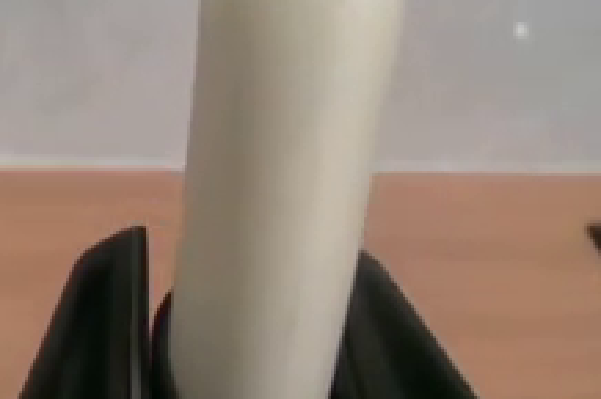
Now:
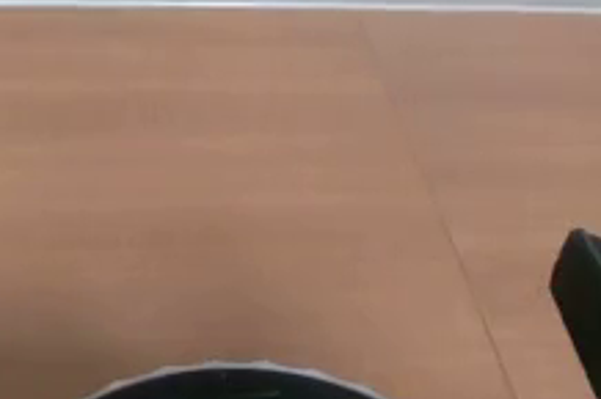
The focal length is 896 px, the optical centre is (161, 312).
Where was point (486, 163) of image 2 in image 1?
[454, 313]
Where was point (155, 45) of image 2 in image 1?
[154, 202]
